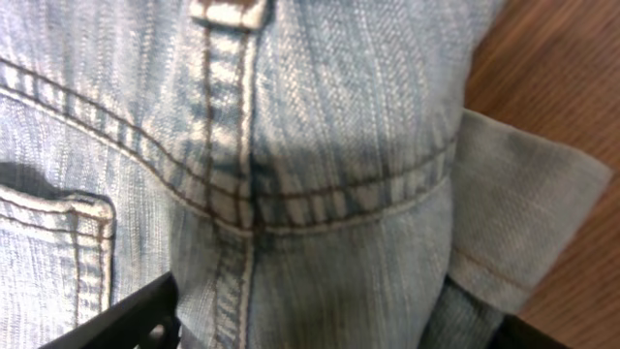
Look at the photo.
- alignment offset from the gripper's centerline to the denim at pixel (x=248, y=150): Left 11 millimetres, up 49 millimetres.
